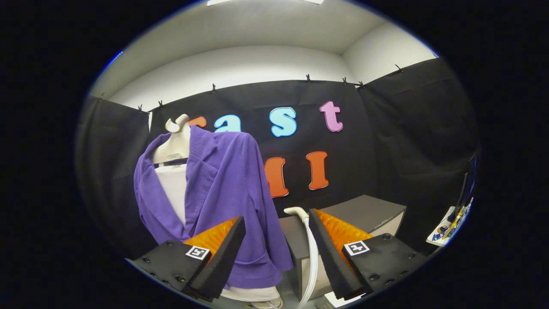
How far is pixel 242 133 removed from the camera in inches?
13.28

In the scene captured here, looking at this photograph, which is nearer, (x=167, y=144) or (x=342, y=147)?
(x=167, y=144)

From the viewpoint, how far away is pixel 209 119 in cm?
97.2

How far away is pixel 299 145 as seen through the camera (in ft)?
3.385

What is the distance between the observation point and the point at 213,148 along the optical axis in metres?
0.300

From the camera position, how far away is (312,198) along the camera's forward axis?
41.33 inches

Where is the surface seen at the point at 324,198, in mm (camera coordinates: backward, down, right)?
(-1059, 357, 374)

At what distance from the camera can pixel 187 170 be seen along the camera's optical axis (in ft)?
0.905

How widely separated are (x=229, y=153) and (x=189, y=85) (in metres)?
1.821

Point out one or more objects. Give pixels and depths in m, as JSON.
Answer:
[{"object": "white undershirt", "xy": [173, 193], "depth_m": 0.275}, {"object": "grey box", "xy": [364, 214], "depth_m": 0.504}, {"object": "pale mannequin torso", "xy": [176, 143], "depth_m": 0.305}, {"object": "purple cardigan", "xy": [227, 189], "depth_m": 0.290}, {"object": "white steamer", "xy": [300, 213], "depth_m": 0.594}]

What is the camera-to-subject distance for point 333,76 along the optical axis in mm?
1696

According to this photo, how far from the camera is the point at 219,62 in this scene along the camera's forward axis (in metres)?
1.378

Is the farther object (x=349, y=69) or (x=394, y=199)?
(x=349, y=69)

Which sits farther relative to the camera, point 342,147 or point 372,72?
point 372,72

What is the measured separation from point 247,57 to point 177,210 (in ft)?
7.224

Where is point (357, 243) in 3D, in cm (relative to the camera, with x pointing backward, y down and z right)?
(-6.6, 6.4, 5.3)

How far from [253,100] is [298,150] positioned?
0.582m
